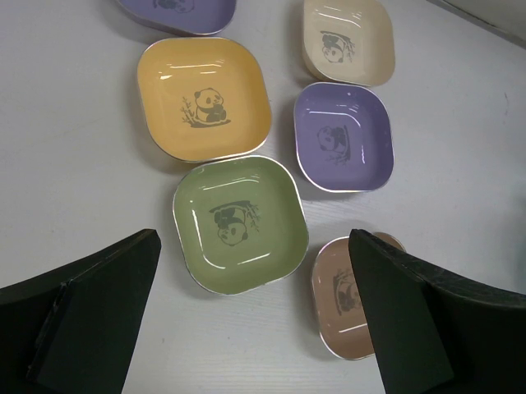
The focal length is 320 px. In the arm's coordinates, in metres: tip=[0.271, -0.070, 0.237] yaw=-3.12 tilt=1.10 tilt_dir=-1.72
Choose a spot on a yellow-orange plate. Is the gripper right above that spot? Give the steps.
Yellow-orange plate: at (203, 92)
Going straight down, the gripper lands at: (197, 252)
Error right in the image ≈ 0.000 m
Error up in the image ≈ 0.191 m
Image right, in the arm's axes = (cos(yaw), sin(yaw)) = (cos(-3.12), sin(-3.12)) = (-1.000, -0.022)
Image up, in the arm's axes = (-sin(yaw), cos(yaw)) = (0.022, -1.000)
Move = error right × image right + error up × image up = 0.000 × (-1.000, -0.022) + 0.191 × (0.022, -1.000) = (0.004, -0.191) m
New position = tip + move = (0.271, -0.070) + (0.004, -0.191) = (0.275, -0.261) m
Distance to move = √(0.004² + (-0.191)²) = 0.191 m
Lined up (within 0.02 m)? 0.191 ≥ 0.02, so no
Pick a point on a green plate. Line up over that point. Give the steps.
Green plate: at (238, 211)
Going straight down, the gripper lands at: (197, 252)
Error right in the image ≈ 0.047 m
Error up in the image ≈ 0.049 m
Image right, in the arm's axes = (cos(yaw), sin(yaw)) = (cos(-3.12), sin(-3.12)) = (-1.000, -0.022)
Image up, in the arm's axes = (-sin(yaw), cos(yaw)) = (0.022, -1.000)
Move = error right × image right + error up × image up = 0.047 × (-1.000, -0.022) + 0.049 × (0.022, -1.000) = (-0.046, -0.050) m
New position = tip + move = (0.271, -0.070) + (-0.046, -0.050) = (0.225, -0.120) m
Distance to move = √((-0.046)² + (-0.050)²) = 0.068 m
Lined up before moving (within 0.02 m)? 0.068 ≥ 0.02, so no
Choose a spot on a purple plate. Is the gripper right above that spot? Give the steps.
Purple plate: at (343, 144)
Going straight down, the gripper lands at: (197, 252)
Error right in the image ≈ 0.194 m
Error up in the image ≈ 0.149 m
Image right, in the arm's axes = (cos(yaw), sin(yaw)) = (cos(-3.12), sin(-3.12)) = (-1.000, -0.022)
Image up, in the arm's axes = (-sin(yaw), cos(yaw)) = (0.022, -1.000)
Move = error right × image right + error up × image up = 0.194 × (-1.000, -0.022) + 0.149 × (0.022, -1.000) = (-0.191, -0.153) m
New position = tip + move = (0.271, -0.070) + (-0.191, -0.153) = (0.080, -0.223) m
Distance to move = √((-0.191)² + (-0.153)²) = 0.245 m
Lined up (within 0.02 m)? 0.245 ≥ 0.02, so no
